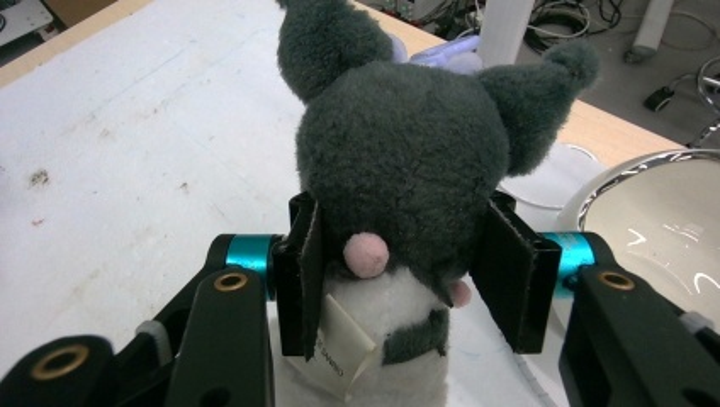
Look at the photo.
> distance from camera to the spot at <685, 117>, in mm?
1112 mm.
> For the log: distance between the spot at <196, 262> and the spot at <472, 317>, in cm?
21.8 cm.
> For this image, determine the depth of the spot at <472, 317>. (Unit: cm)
26.0 cm.
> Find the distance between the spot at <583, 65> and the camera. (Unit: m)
0.085 m.
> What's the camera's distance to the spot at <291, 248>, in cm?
7.4 cm.
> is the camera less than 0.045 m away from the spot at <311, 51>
No.
